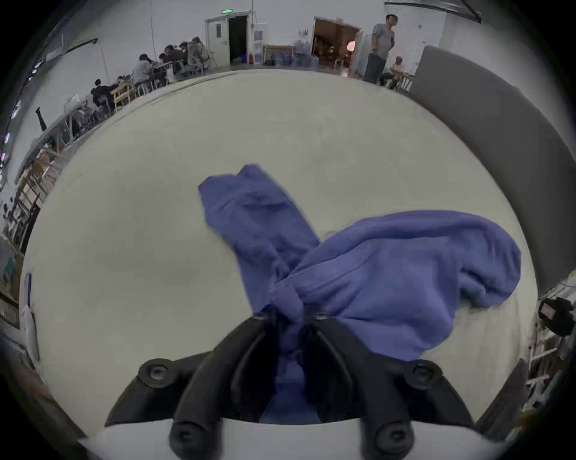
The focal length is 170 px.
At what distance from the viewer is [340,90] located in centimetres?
46.0

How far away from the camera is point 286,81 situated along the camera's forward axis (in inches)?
18.40
